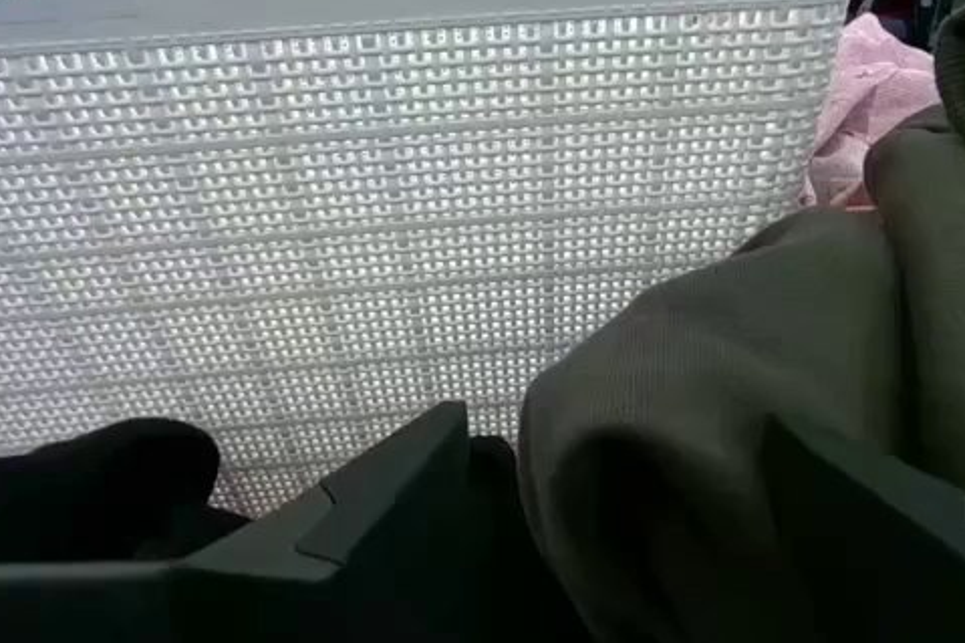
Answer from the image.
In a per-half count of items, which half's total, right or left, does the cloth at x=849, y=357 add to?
right
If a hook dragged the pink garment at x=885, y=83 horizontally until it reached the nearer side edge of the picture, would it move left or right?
right
